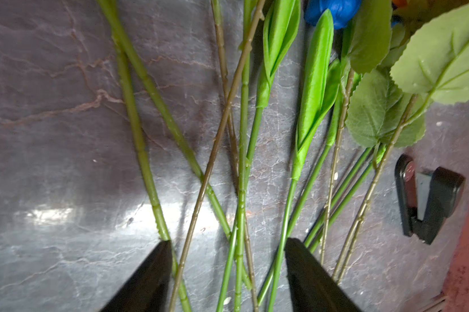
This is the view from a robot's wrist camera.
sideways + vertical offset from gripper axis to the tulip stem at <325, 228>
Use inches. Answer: right by 4.0; down by 3.2
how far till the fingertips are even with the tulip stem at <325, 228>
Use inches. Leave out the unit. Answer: 3.1
